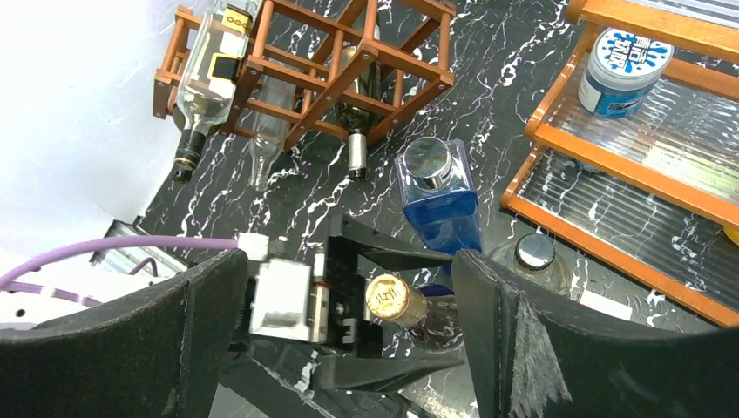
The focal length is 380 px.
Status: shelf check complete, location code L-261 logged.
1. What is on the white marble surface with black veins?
The surface is black with white veins.
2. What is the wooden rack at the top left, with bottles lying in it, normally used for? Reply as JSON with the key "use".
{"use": "holding bottles"}
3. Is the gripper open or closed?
The gripper is open, with its fingers spread around a bottle with a gold cap.
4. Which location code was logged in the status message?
The logged location code is L-261.
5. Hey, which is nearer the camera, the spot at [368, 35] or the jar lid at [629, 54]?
the jar lid
